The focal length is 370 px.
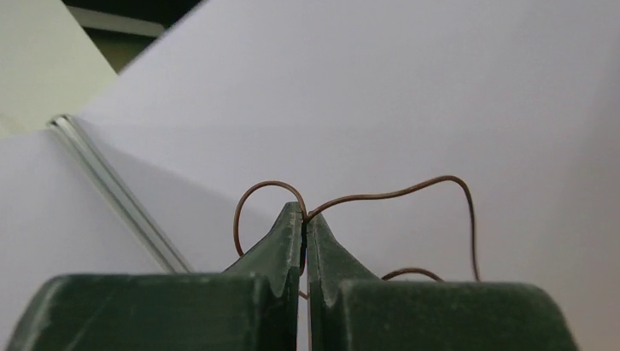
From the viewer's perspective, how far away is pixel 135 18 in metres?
2.060

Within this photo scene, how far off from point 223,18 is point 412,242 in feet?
1.640

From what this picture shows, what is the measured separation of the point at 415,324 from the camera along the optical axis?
0.032 metres

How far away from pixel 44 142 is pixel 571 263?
3.022ft

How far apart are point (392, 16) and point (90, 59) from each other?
1.282 meters

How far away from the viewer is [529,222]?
621 millimetres

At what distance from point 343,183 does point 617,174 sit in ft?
1.421

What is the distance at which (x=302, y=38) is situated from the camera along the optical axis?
0.589 m

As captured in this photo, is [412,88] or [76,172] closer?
[412,88]

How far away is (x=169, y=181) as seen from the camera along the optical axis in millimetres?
687

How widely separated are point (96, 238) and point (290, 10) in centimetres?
50.2

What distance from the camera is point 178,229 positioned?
71.2cm

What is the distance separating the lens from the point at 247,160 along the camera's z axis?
655 millimetres

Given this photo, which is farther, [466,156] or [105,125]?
[105,125]

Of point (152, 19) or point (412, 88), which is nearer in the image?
point (412, 88)

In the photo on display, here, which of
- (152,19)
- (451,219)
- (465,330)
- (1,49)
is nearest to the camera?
(465,330)

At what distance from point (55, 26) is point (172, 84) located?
3.415 ft

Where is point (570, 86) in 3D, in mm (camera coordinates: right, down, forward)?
(397, -136, 558)

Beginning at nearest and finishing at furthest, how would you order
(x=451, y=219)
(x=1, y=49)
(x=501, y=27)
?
(x=501, y=27) → (x=451, y=219) → (x=1, y=49)

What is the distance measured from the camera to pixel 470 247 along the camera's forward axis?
646 mm

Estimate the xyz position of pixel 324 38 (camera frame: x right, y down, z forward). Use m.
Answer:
(0.024, -0.218, 0.585)

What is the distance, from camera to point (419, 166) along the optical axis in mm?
620

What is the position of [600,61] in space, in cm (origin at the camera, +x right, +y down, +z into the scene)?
(43.4, -17.1, 54.3)
